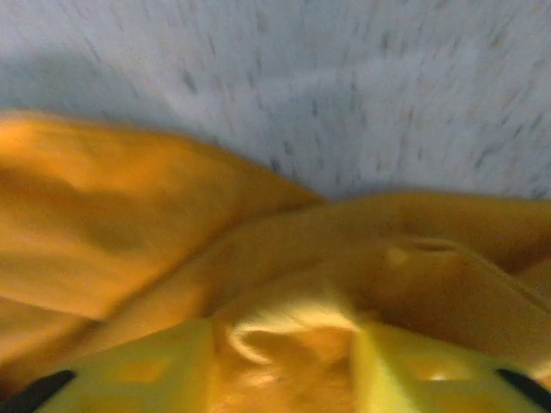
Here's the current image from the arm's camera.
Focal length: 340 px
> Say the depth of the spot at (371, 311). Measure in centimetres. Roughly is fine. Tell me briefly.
Along the camera's viewing axis, the spot at (371, 311) is 9 cm out.
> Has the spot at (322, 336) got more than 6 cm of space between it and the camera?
Yes.
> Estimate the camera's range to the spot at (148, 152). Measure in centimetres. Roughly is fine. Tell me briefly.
The camera sees the spot at (148, 152) at a depth of 11 cm.
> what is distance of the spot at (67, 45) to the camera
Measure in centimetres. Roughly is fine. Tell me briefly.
The z-distance from the camera to the spot at (67, 45) is 11 cm.
